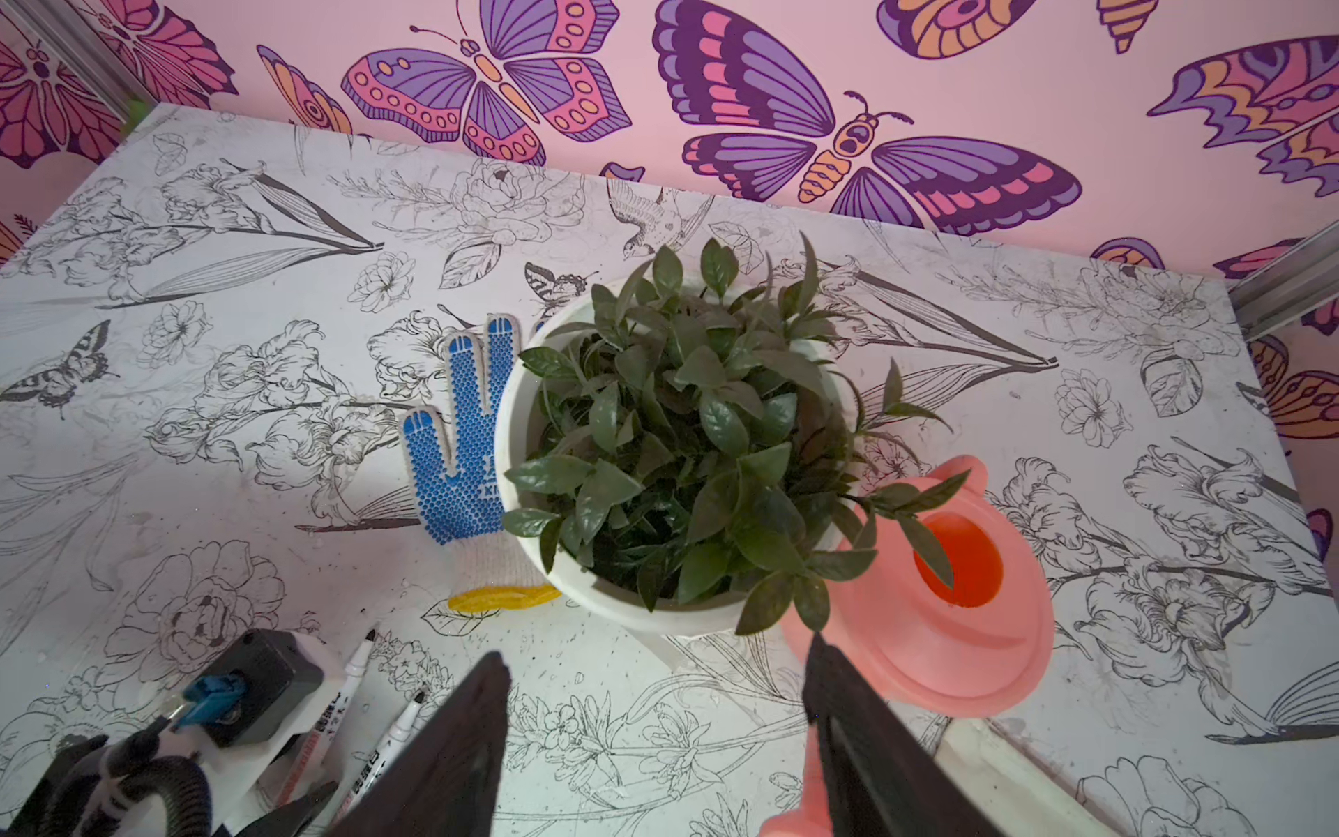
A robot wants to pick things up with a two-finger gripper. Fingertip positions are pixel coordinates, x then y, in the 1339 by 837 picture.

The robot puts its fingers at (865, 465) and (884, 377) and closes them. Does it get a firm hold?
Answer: Yes

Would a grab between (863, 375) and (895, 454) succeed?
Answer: Yes

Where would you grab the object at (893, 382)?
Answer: [[841, 386], [914, 454]]

